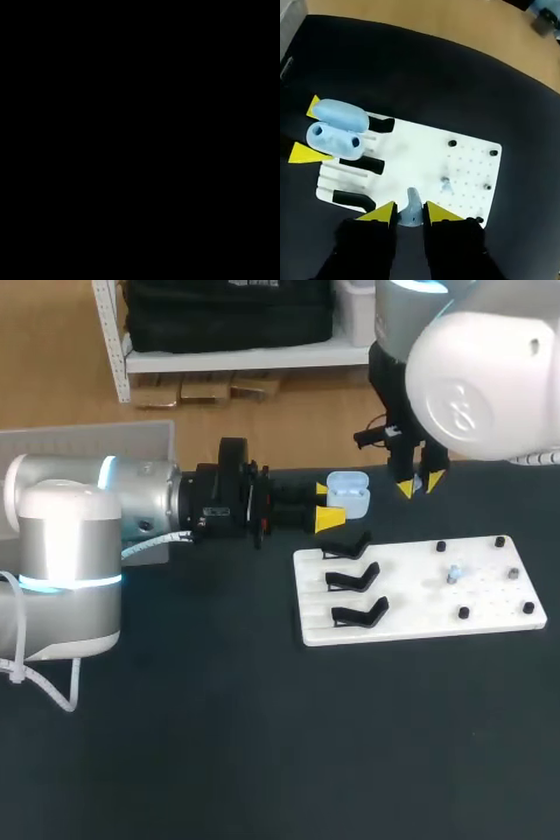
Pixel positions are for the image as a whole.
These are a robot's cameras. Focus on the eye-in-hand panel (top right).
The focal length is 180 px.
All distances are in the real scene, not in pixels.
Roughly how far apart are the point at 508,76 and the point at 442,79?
15.2 cm

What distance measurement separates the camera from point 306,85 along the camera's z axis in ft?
0.91

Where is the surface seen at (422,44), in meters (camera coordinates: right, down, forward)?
(0.005, -0.185, 0.321)

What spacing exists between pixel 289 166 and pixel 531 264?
0.55 metres

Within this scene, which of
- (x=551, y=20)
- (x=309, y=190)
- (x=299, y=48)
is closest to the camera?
(x=309, y=190)

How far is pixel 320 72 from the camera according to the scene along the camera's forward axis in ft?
0.93

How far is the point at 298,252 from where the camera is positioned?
0.781ft

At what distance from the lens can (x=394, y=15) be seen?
3.738 feet

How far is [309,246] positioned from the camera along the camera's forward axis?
244 mm

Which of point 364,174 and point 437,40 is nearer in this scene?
point 364,174

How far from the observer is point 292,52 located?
0.914 feet

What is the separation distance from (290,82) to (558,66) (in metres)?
2.03

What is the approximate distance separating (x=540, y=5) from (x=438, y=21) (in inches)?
49.48

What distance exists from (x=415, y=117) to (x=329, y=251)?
0.931 ft

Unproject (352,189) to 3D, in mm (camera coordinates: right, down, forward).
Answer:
(-106, 78, 267)

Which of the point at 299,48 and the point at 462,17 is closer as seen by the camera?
the point at 299,48

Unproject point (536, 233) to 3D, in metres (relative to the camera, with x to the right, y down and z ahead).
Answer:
(0.265, 0.213, 0.311)

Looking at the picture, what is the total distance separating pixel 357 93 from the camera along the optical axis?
11.45 inches

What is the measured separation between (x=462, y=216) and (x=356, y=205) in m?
0.17

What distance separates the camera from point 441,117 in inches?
12.12

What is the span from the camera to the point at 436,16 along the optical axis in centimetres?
119.1

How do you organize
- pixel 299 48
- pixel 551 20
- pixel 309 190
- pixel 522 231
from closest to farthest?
pixel 309 190 < pixel 299 48 < pixel 522 231 < pixel 551 20

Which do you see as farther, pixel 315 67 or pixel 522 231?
pixel 522 231
